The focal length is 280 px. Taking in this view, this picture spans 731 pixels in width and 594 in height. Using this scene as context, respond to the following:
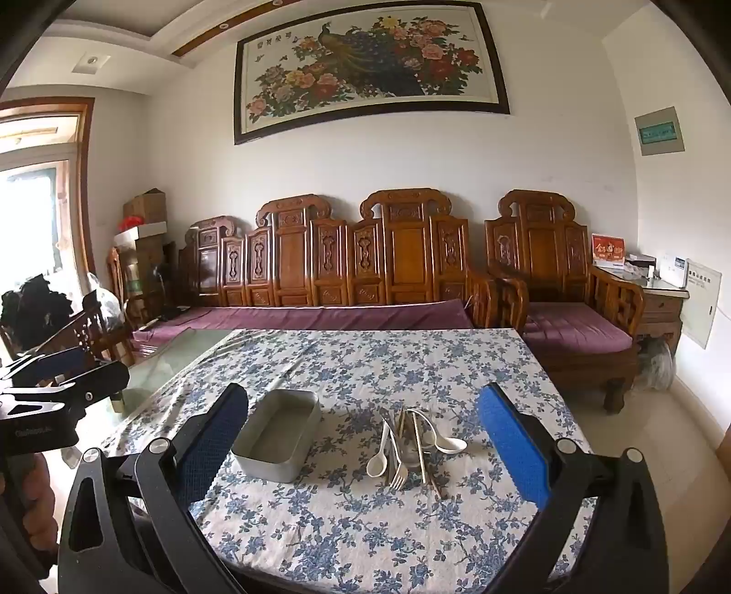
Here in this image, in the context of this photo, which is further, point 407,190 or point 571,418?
point 407,190

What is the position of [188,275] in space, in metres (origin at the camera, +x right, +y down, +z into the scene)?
(-1.373, -0.257, 1.884)

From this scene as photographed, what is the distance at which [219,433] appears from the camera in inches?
3.39

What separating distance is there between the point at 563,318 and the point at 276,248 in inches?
66.22

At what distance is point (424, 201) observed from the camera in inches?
58.14

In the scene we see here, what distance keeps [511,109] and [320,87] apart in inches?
46.71

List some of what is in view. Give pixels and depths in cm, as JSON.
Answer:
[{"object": "topmost spoon", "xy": [450, 444], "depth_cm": 45.3}, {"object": "table", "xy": [457, 366], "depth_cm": 71.2}, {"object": "empty tin", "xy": [274, 441], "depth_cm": 49.2}]

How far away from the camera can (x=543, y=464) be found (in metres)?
0.060

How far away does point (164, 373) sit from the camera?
744 millimetres

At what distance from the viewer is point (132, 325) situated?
1.443m

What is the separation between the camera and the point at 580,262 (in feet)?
4.292

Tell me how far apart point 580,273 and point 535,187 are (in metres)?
0.582

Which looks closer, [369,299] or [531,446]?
[531,446]

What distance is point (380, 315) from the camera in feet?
4.552

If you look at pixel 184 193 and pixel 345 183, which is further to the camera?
pixel 184 193

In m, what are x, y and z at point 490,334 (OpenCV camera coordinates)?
(0.419, 0.084, 0.861)

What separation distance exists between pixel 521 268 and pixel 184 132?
266.1 cm

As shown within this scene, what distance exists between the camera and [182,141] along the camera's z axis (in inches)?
64.59
